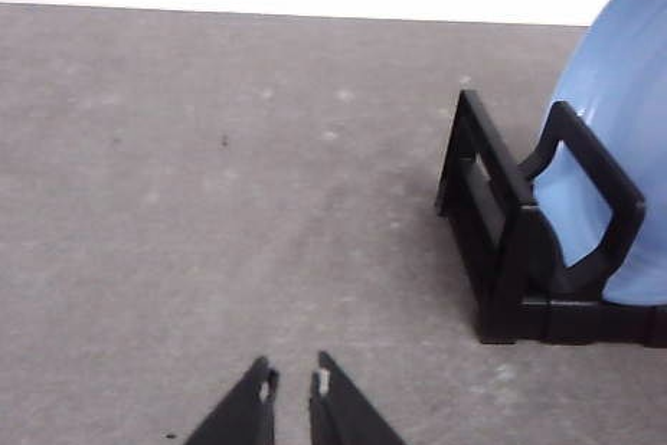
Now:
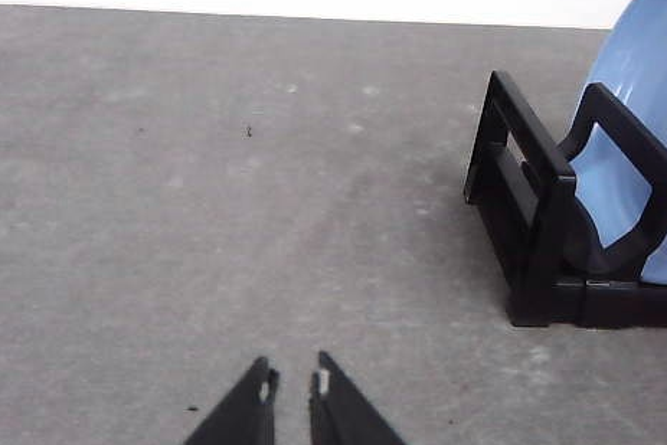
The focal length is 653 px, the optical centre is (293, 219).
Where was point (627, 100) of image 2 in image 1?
[590, 120]
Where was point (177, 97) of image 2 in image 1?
[153, 104]
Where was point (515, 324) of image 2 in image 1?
[482, 341]
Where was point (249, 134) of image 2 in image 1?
[225, 144]
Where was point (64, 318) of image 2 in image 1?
[43, 344]
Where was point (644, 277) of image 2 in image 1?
[606, 296]
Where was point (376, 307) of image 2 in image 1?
[350, 326]
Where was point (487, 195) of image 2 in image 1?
[457, 208]
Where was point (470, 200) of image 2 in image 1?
[442, 213]
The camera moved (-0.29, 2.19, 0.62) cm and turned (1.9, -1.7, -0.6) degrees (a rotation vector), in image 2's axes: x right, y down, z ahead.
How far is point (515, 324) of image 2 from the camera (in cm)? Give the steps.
Match in image 1: (482, 341)
Lens distortion: small
With the camera's turn undone = (482, 341) rotated by (-1.9, 1.7, 0.6) degrees = (503, 367)
Parallax in y = 367 - 324 = 43 px
Pixels from centre = 367 - 219 = 148 px
Depth = (focal length × move down - pixels from centre × move ahead) / parallax = (653 × 2.19 - 148 × 0.62) / 43 = (1430.07 - 91.76) / 43 = 1338.31 / 43 = 31.1 cm
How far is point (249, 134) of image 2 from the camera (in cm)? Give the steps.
Match in image 1: (225, 144)
Lens distortion: small
With the camera's turn undone = (225, 144) rotated by (-1.9, 1.7, 0.6) degrees = (245, 165)
Parallax in y = 165 - 134 = 31 px
Pixels from centre = 165 - 219 = -54 px
Depth = (focal length × move down - pixels from centre × move ahead) / parallax = (653 × 2.19 - (-54) × 0.62) / 31 = (1430.07 - (-33.48)) / 31 = 1463.55 / 31 = 47.2 cm
